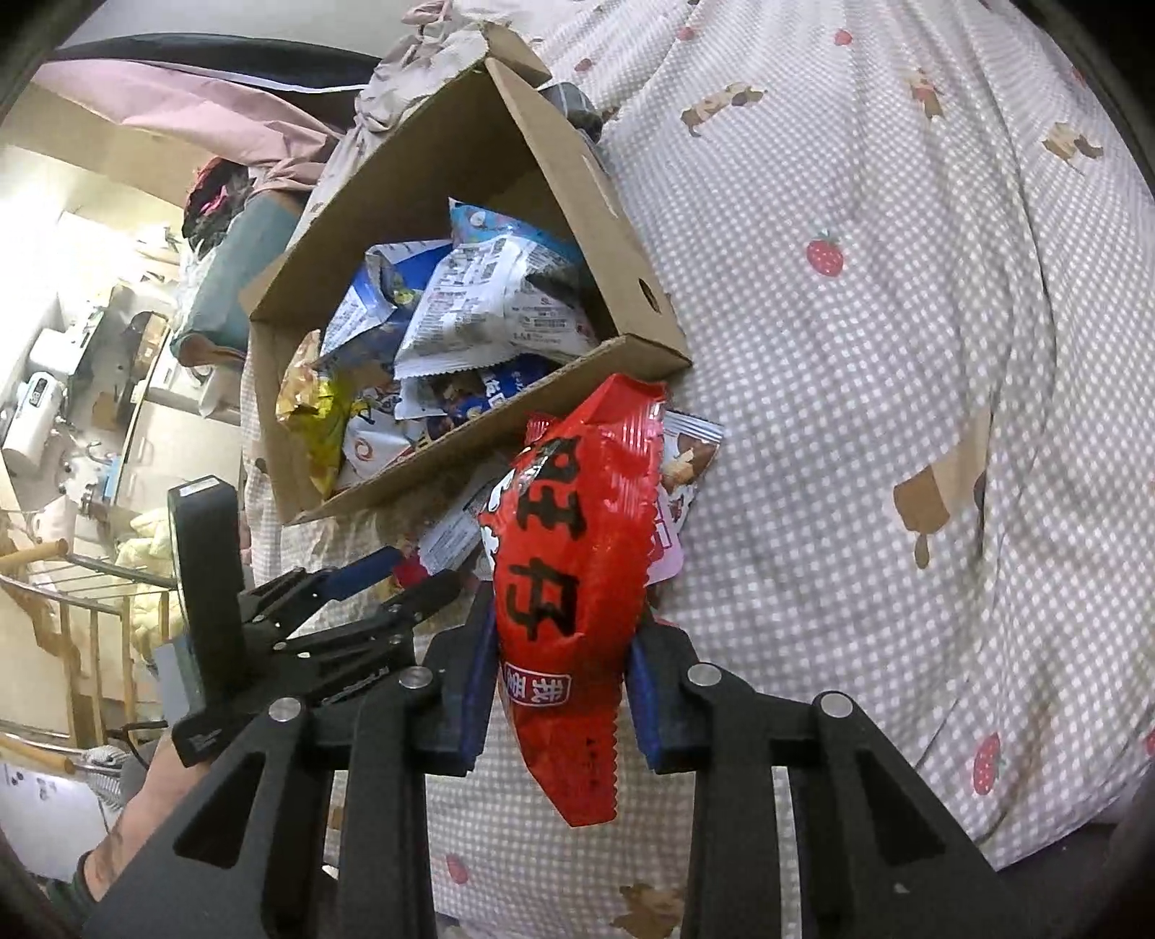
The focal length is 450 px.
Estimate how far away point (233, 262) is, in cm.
51.8
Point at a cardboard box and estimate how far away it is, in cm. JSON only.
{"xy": [487, 141], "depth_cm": 21.2}
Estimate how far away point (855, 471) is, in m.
0.15
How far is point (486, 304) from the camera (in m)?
0.19
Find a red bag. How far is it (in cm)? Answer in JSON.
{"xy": [567, 523], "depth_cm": 8.8}
